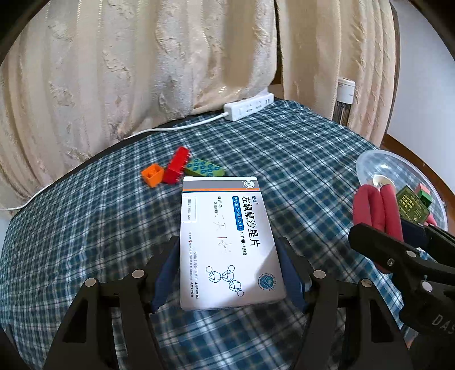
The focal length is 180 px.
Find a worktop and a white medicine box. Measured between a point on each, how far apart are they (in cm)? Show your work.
Worktop: at (299, 159), depth ≈ 28.3 cm
White medicine box: at (227, 242), depth ≈ 10.8 cm
Offset across the image ≈ 15.2 cm
Depth offset = 28.3 - 10.8 = 17.5 cm
Distance = √(offset across the image² + depth offset²) = √(15.2² + 17.5²) = 23.2 cm
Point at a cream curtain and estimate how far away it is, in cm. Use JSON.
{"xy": [142, 71], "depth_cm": 30.6}
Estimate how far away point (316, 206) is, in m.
0.212
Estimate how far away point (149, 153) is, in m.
0.355
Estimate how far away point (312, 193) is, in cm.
23.0
